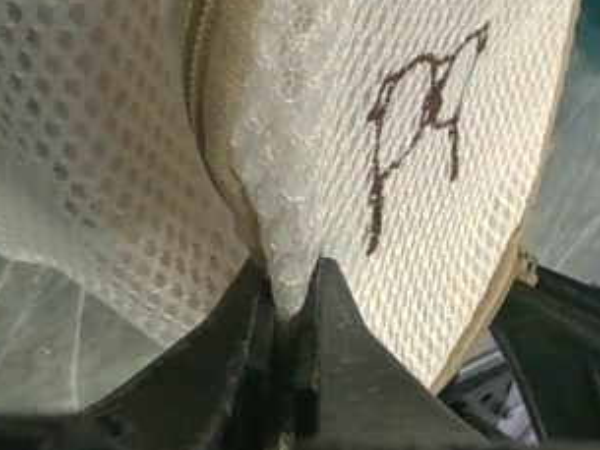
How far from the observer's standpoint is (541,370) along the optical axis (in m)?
0.239

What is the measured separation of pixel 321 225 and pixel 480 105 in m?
0.060

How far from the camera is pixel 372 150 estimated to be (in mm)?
152

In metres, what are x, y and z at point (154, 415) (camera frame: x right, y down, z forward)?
(-0.013, 0.018, 0.080)

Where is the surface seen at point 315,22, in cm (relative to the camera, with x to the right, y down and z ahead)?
(0.2, -3.0, 12.4)

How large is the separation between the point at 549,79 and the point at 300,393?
147mm

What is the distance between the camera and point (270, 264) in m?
0.135

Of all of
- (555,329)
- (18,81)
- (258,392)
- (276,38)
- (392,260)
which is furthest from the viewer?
(555,329)

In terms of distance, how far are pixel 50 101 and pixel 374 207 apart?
0.203ft

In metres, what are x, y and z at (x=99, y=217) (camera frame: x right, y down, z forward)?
(-0.037, -0.002, 0.158)

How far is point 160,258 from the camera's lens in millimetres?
154

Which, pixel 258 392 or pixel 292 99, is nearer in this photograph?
pixel 258 392

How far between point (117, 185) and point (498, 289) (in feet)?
0.365

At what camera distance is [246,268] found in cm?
13.0

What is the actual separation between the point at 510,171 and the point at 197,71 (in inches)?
4.43

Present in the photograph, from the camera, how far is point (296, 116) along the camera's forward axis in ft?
0.420

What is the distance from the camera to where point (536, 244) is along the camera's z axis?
22.13 inches

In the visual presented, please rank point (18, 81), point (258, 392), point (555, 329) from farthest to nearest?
point (555, 329), point (18, 81), point (258, 392)

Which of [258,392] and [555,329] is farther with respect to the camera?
[555,329]

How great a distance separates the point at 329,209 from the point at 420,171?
0.112ft

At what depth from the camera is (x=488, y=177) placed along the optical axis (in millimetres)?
202

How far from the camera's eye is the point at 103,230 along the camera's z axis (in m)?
0.159
